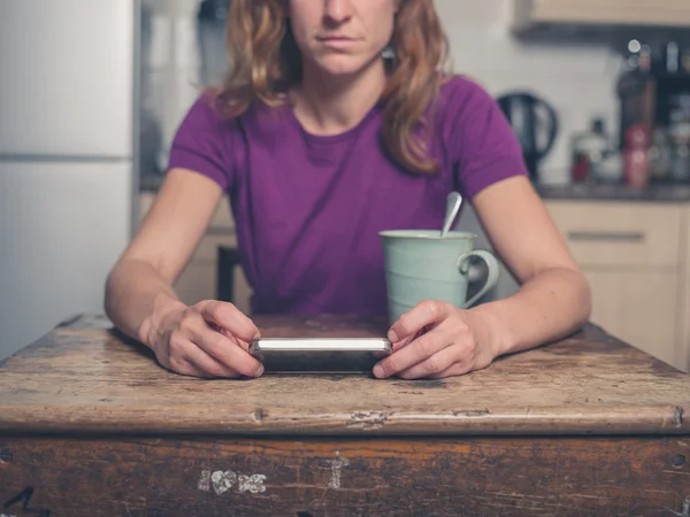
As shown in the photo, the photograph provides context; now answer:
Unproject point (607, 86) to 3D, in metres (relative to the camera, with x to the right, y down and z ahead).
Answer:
(0.98, -0.64, 2.94)

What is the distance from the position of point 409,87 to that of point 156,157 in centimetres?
148

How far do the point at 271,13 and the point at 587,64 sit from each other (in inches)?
73.6

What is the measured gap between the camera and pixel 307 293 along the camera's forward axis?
1.34 metres

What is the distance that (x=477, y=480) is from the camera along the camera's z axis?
627 mm

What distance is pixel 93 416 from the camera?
23.9 inches

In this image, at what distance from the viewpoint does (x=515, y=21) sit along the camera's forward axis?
2.82 meters

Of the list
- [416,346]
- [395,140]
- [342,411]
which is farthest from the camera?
[395,140]

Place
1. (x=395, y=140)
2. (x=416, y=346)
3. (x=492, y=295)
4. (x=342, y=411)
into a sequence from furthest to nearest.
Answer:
(x=492, y=295) > (x=395, y=140) > (x=416, y=346) > (x=342, y=411)

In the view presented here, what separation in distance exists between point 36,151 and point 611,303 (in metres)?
1.76

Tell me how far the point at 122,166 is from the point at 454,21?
1.35 metres

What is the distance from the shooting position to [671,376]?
0.75 metres

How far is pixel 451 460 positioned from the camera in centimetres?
63

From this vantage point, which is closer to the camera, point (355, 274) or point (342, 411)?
point (342, 411)

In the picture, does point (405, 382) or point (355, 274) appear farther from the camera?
point (355, 274)

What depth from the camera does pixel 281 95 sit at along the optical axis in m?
1.36

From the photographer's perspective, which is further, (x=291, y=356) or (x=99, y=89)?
(x=99, y=89)

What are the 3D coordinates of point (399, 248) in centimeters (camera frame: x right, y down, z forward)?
(6, -1, 82)

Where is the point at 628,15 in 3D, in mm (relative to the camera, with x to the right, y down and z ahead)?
(940, -807, 2615)

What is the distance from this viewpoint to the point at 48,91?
2.22 metres

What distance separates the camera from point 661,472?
0.64 metres

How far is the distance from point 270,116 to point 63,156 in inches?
44.3

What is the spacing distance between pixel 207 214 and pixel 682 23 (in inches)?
80.7
